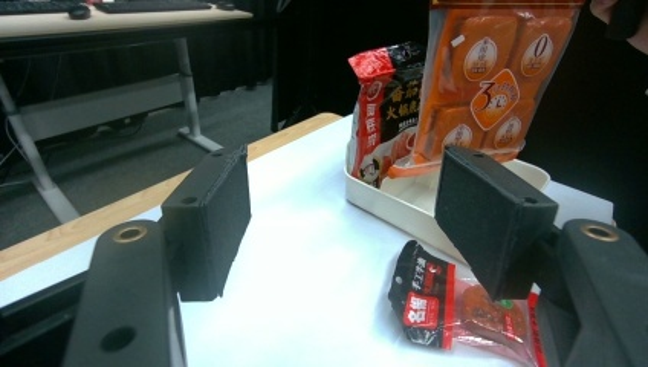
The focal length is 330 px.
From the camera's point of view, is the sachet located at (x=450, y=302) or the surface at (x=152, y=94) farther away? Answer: The surface at (x=152, y=94).
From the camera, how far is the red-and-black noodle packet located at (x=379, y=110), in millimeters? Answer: 431 millimeters.
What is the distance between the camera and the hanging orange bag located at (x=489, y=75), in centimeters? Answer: 31.2 centimeters.
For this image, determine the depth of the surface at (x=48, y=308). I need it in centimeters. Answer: 6.3 centimeters.
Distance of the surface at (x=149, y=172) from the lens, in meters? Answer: 1.721 meters.
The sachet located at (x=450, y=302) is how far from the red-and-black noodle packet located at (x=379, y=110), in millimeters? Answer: 241 millimeters.
